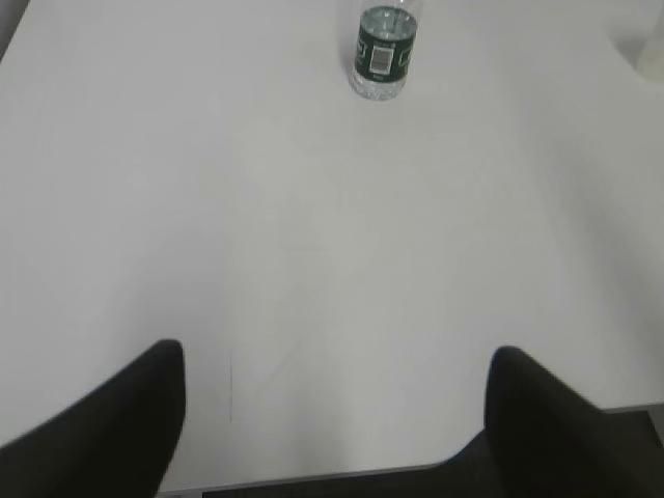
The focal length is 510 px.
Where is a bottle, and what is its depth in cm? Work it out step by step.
Position in the image: (388, 21)
Endpoints: (357, 43), (411, 52)
Span in pixels = √((411 − 357)² + (52 − 43)²) = 55 px
Physical span ≈ 5.6 cm
Depth = focal length × physical span ÷ span in pixels = 510 × 5.6 ÷ 55 = 51.9 cm
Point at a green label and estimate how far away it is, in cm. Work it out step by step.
Position in the image: (381, 59)
Endpoints: (356, 52), (409, 61)
Span in pixels = √((409 − 356)² + (61 − 52)²) = 54 px
Physical span ≈ 5.5 cm
Depth = focal length × physical span ÷ span in pixels = 510 × 5.5 ÷ 54 = 51.9 cm
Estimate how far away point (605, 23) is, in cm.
67.4
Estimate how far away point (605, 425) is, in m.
0.085
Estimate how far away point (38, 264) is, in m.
0.408
